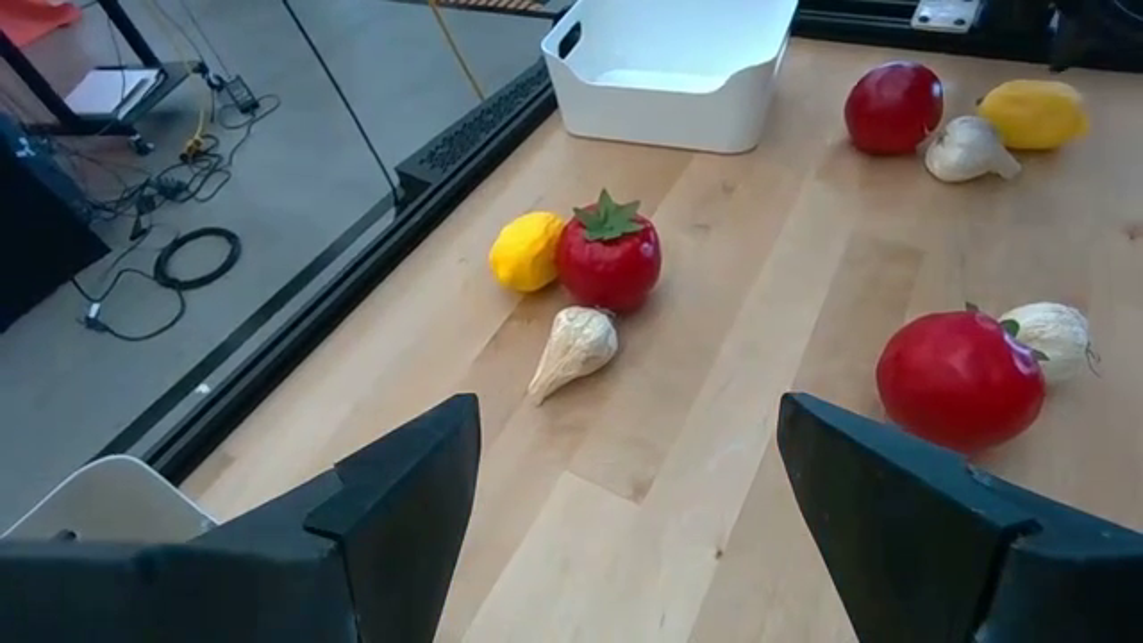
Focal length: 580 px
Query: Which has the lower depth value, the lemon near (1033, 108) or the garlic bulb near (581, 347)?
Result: The garlic bulb
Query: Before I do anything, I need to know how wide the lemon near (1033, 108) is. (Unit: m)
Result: ~0.049 metres
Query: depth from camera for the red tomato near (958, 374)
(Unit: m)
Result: ~0.265 metres
